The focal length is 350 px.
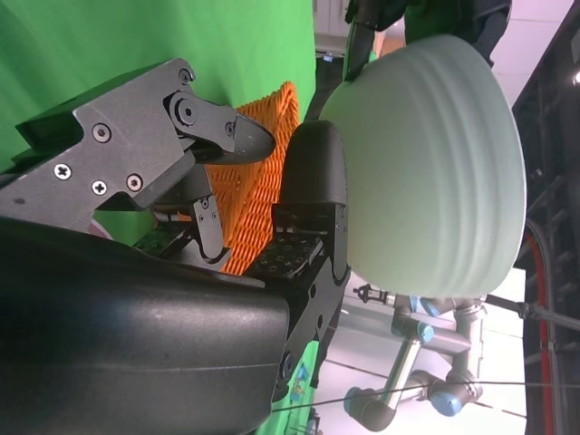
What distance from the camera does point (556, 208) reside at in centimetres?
377.0

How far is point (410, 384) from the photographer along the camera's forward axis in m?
1.54

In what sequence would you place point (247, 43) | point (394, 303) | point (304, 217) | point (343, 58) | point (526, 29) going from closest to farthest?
point (304, 217) → point (247, 43) → point (343, 58) → point (394, 303) → point (526, 29)

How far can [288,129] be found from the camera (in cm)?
44.8

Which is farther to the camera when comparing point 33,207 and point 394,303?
point 394,303

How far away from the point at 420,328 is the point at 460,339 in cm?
34.6

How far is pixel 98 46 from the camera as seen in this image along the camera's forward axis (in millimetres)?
234

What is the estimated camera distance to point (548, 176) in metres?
4.00

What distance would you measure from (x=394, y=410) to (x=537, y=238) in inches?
146.04

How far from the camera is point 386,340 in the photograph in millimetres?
1831

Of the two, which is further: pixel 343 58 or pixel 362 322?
pixel 362 322

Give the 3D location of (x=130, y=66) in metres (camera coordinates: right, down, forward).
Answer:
(-0.125, -0.114, 0.266)

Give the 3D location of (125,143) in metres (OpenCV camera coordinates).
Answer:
(-0.037, -0.016, 0.078)

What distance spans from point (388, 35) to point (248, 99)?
2.03 meters

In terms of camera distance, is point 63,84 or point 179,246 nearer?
point 179,246

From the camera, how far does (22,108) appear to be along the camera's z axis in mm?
192

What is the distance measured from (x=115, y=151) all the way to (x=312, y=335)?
0.235 feet

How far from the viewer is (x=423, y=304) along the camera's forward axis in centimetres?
166.9

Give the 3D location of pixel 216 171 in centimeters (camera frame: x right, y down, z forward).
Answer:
(-7.5, -4.3, 33.7)

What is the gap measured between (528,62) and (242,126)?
8.805ft

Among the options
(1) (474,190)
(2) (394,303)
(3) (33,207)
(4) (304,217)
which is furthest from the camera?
(2) (394,303)

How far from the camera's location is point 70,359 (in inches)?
1.82

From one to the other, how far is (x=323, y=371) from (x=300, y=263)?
1908 millimetres
